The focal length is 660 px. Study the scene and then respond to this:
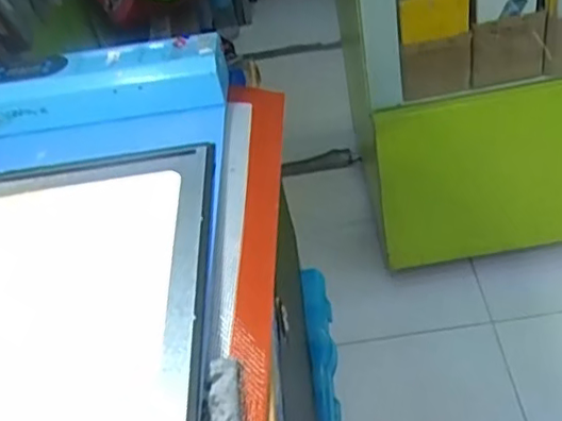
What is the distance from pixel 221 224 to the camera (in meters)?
0.46

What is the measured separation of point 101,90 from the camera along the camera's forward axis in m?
0.55

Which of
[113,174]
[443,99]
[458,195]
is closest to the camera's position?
[113,174]

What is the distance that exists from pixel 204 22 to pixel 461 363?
1426mm

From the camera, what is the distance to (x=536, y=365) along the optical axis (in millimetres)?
1340

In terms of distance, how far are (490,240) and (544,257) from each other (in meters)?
0.12

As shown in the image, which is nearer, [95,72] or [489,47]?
[95,72]

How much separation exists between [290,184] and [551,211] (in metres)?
0.61

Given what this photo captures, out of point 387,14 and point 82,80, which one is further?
point 387,14

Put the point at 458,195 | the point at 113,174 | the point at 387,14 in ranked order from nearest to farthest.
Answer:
the point at 113,174
the point at 387,14
the point at 458,195

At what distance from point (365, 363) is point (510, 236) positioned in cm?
39.9

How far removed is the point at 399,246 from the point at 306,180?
1.196 ft

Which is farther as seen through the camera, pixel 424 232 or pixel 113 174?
pixel 424 232

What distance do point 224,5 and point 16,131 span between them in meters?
1.73

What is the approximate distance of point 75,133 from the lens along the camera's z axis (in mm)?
558

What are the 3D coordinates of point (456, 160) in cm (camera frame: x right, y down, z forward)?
(32.2, -9.3, 120.6)

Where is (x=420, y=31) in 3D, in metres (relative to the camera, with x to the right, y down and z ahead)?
(0.213, -0.273, 1.000)

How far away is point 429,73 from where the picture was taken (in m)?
1.11

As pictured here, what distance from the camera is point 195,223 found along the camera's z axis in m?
0.45

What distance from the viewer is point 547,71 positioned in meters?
1.09

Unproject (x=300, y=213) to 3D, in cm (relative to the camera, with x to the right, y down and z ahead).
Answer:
(4.5, 0.6, 149.0)

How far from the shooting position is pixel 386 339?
1319mm

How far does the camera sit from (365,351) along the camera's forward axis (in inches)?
52.28
